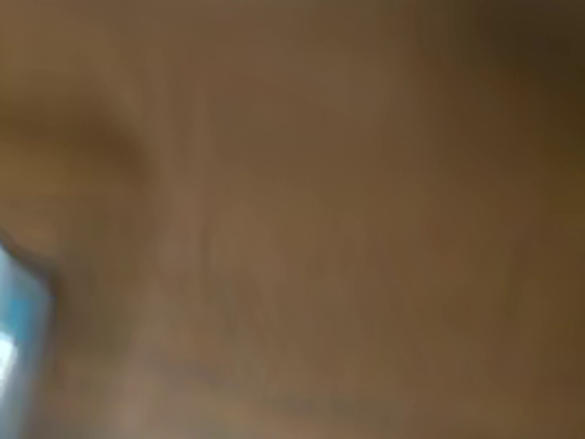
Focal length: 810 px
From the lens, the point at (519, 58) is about 37.6 cm away.
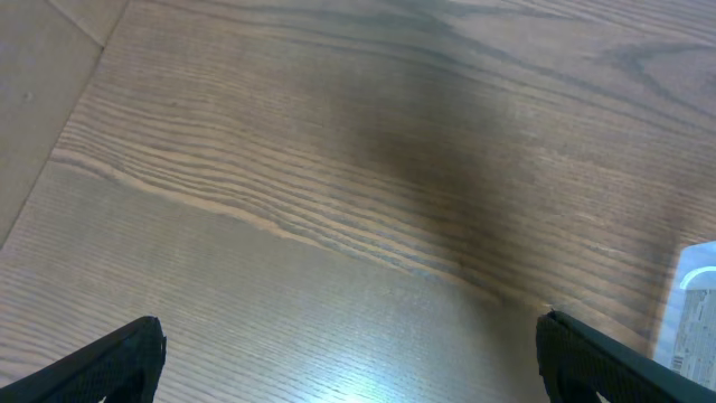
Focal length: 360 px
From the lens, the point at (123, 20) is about 39.6 cm away.
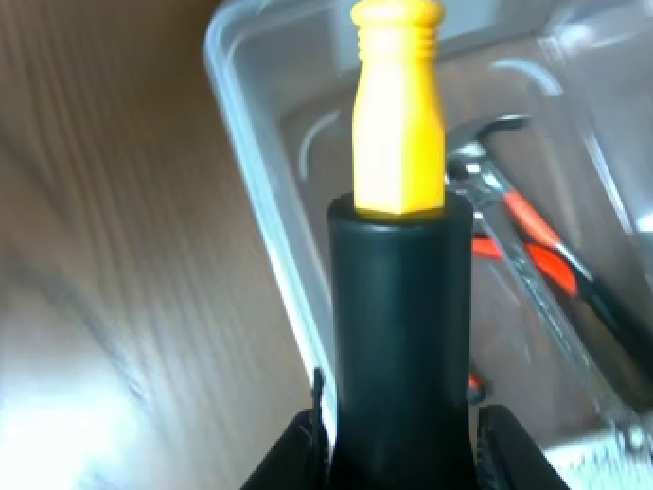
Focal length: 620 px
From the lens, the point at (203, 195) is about 32.4 cm away.
